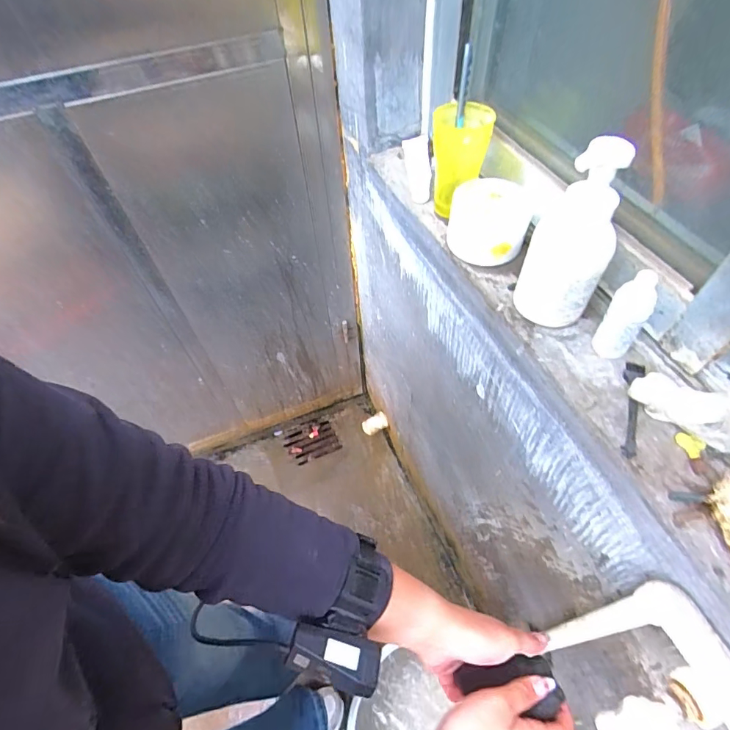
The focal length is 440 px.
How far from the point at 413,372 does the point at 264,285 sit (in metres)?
0.407

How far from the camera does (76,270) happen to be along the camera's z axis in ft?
2.849

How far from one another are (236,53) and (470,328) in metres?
0.548

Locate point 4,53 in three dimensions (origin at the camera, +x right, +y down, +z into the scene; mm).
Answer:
(-466, -402, 565)

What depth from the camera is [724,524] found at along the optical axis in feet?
1.224

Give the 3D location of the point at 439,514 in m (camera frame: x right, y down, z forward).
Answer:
(0.208, 0.418, 1.221)

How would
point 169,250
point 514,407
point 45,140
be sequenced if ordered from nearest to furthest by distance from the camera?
point 514,407
point 45,140
point 169,250

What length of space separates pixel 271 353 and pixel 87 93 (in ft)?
2.270

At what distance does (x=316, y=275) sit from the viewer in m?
1.072

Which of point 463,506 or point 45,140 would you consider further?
point 463,506

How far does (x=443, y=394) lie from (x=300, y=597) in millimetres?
558

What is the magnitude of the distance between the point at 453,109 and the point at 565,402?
403 mm

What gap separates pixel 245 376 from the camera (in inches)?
47.92

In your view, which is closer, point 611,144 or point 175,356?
point 611,144

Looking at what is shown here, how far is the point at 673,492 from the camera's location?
403 mm

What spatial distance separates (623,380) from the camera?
0.470m

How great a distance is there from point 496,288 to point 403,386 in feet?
1.943

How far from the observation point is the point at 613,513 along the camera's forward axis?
18.32 inches

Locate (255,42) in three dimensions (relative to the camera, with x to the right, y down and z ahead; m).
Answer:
(-0.166, -0.488, 0.662)

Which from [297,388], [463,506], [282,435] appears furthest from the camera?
[282,435]

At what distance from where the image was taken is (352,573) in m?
0.363

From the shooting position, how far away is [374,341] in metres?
1.223

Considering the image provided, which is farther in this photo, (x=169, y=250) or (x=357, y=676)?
(x=169, y=250)
